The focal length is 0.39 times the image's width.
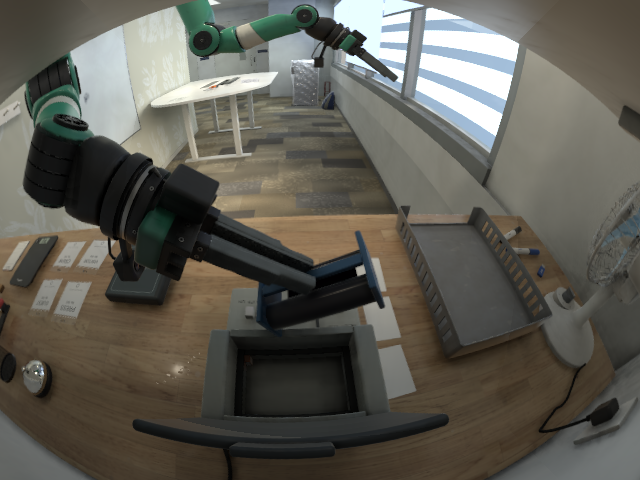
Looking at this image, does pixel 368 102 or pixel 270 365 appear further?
pixel 368 102

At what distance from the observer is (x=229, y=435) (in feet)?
0.335

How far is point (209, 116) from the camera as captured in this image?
14.565 feet

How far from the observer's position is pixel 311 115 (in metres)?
4.280

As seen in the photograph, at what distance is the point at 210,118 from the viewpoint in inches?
169.89

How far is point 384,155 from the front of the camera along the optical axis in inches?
92.22

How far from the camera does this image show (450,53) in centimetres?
515.0

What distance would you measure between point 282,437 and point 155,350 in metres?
0.367

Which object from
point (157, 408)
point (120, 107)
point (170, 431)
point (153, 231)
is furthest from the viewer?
point (120, 107)

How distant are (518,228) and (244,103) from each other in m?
6.038

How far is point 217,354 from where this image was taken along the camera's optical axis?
23.9 cm

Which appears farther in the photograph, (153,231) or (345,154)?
(345,154)

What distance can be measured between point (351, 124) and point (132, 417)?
4087mm

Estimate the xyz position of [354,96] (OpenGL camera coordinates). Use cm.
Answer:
(50.1, 208.4, -322.9)

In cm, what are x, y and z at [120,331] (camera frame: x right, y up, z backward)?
(-38.4, -17.6, -35.5)

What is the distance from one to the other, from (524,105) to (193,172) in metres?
1.109

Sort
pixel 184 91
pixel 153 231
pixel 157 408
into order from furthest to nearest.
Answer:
pixel 184 91
pixel 157 408
pixel 153 231

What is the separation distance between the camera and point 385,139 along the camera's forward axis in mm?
2270

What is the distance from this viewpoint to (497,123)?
14.666 ft

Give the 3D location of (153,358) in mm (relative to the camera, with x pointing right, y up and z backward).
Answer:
(-285, -203, -332)

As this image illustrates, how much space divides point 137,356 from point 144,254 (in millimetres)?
336

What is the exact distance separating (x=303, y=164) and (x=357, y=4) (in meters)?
2.617

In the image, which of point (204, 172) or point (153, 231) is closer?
point (153, 231)
